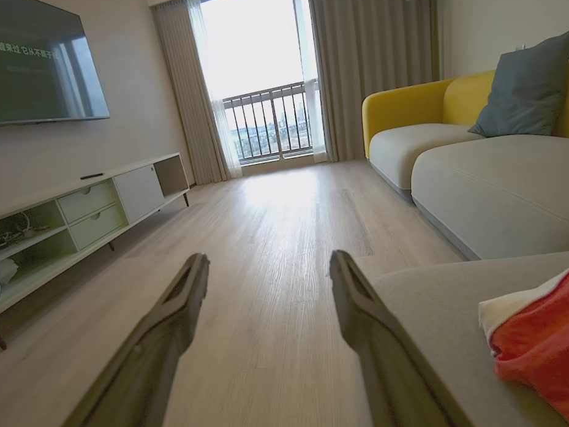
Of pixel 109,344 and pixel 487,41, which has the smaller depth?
pixel 109,344

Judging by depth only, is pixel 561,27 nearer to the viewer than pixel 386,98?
yes

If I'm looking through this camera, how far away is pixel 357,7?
9.6 feet

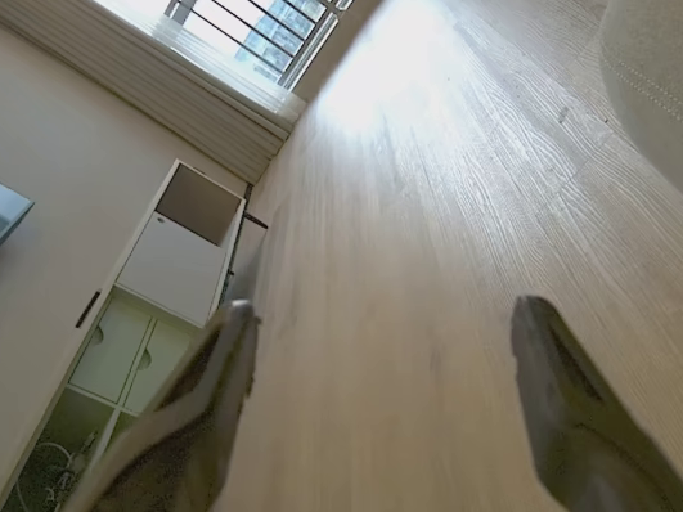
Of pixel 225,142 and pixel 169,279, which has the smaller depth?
pixel 169,279

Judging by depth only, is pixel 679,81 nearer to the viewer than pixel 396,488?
yes

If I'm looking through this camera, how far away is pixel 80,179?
8.9 feet

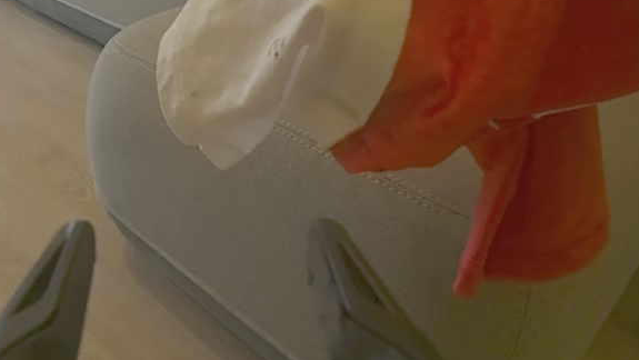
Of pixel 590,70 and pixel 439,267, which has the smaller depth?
pixel 590,70

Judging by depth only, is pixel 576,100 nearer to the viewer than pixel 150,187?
yes

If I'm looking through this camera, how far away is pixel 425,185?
1.4 feet

